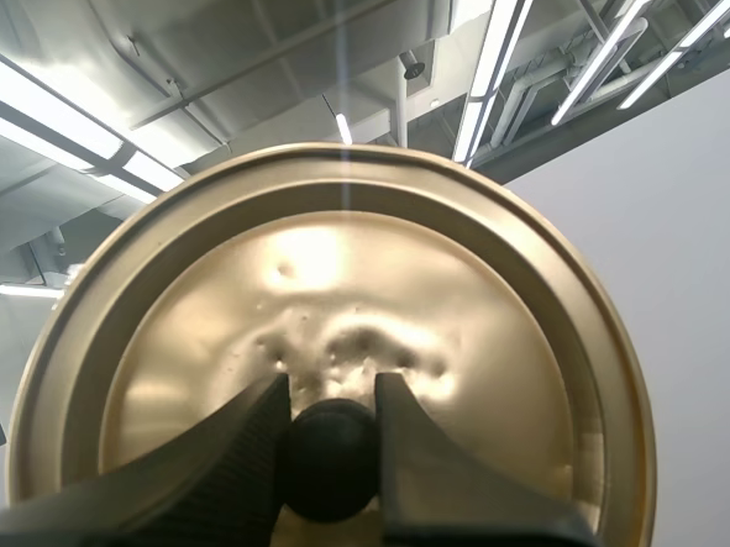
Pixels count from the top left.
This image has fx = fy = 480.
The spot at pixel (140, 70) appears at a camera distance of 6.8 feet.
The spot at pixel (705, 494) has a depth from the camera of 1.3 feet.
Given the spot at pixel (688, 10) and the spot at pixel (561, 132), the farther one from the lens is the spot at pixel (561, 132).
